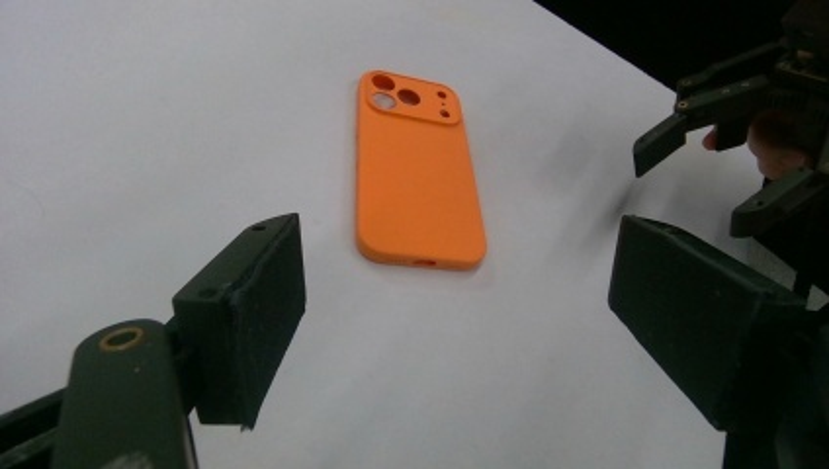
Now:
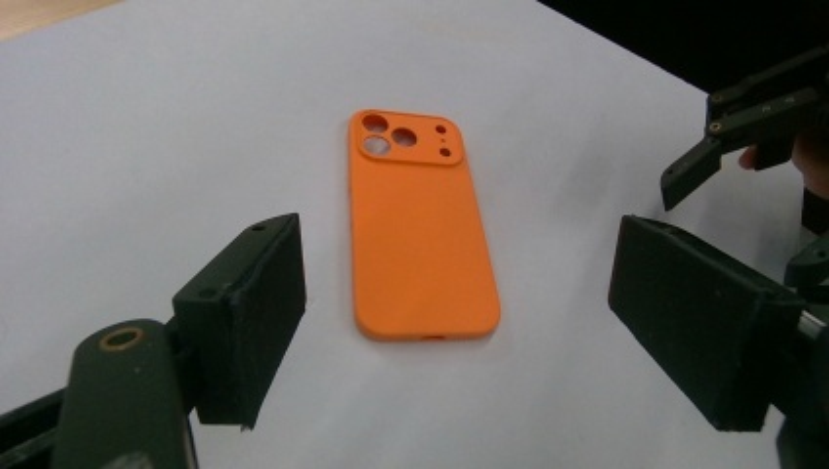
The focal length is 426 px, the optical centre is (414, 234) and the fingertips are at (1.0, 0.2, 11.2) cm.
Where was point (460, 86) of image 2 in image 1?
[460, 63]
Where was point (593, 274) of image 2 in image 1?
[570, 232]
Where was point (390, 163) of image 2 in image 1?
[395, 116]
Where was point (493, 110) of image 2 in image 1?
[489, 87]
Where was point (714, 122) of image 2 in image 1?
[682, 101]
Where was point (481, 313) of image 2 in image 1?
[469, 245]
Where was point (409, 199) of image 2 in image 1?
[410, 148]
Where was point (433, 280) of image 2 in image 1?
[428, 214]
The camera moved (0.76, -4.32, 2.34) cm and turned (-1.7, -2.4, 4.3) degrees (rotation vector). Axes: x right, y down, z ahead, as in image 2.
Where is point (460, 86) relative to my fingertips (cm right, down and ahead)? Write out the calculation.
In image 1: (460, 63)
Lens distortion: small
With the camera's turn undone = (460, 63) rotated by (1.7, 2.4, -4.3) degrees = (465, 44)
Shift in y = 44 − 86 = -42 px
Pixels from centre = 44 − 234 = -190 px
Depth = (focal length × move down − pixels from centre × move ahead) / shift = (426 × (-4.32) − (-190) × 2.34) / (-42) = (-1840.32 − (-444.6)) / (-42) = -1395.72 / (-42) = 33.2 cm
Right of the camera = (x − centre x) × depth / focal length = (460 − 414) × 33.2 / 426 = 3.6 cm
Down from the camera = (y − centre y) × depth / focal length = (86 − 234) × 33.2 / 426 = -11.5 cm
From the fingertips = (right, down, depth) − fingertips = (3.6, -11.5, 33.2) − (1.0, 0.2, 11.2) = (2.6, -11.7, 22.0) cm
Between the fingers? no
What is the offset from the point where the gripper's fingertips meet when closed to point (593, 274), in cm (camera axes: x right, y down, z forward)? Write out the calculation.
In image 1: (570, 232)
Lens distortion: small
With the camera's turn undone = (570, 232) rotated by (1.7, 2.4, -4.3) degrees = (590, 207)
Shift in y = 207 − 274 = -67 px
Pixels from centre = 207 − 234 = -27 px
Depth = (focal length × move down − pixels from centre × move ahead) / shift = (426 × (-4.32) − (-27) × 2.34) / (-67) = (-1840.32 − (-63.18)) / (-67) = -1777.14 / (-67) = 26.5 cm
Right of the camera = (x − centre x) × depth / focal length = (593 − 414) × 26.5 / 426 = 11.1 cm
Down from the camera = (y − centre y) × depth / focal length = (274 − 234) × 26.5 / 426 = 2.5 cm
From the fingertips = (right, down, depth) − fingertips = (11.1, 2.5, 26.5) − (1.0, 0.2, 11.2) = (10.1, 2.3, 15.3) cm
Between the fingers? no
